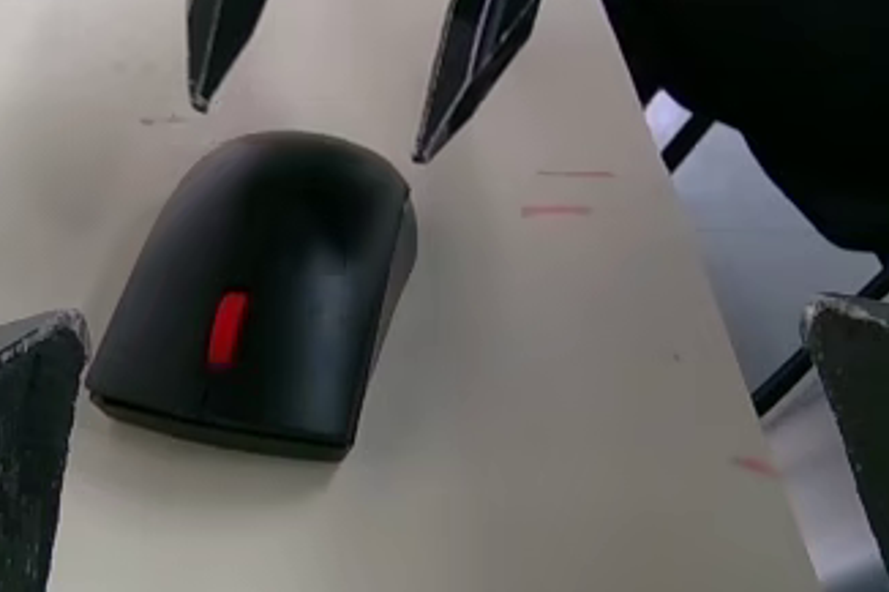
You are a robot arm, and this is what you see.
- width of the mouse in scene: 6 centimeters
